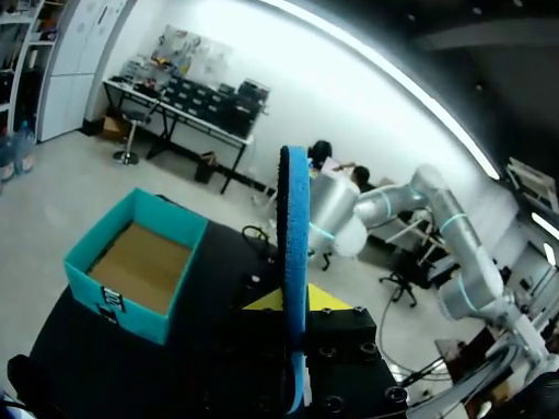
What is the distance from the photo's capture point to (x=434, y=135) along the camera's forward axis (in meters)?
3.015

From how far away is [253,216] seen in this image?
2828 millimetres

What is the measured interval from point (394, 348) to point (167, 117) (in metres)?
4.048

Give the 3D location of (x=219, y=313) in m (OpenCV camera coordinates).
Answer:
(-0.189, 0.319, 0.644)

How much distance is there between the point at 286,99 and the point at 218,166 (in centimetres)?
137.2

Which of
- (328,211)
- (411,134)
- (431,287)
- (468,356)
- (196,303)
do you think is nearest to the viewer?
(328,211)

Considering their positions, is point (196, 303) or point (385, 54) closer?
point (196, 303)

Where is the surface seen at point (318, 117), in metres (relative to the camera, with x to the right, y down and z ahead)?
(0.524, -1.254, 2.945)

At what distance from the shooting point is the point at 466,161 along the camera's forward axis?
3189mm

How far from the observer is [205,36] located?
2383 mm

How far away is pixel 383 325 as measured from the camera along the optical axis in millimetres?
2085

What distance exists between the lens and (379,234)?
154.77 inches

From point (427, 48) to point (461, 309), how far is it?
299.0 cm

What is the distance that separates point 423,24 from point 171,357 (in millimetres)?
3366

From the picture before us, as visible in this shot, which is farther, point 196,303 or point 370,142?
point 370,142

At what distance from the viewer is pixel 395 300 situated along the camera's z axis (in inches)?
102.04

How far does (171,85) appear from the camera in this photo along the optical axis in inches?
91.39
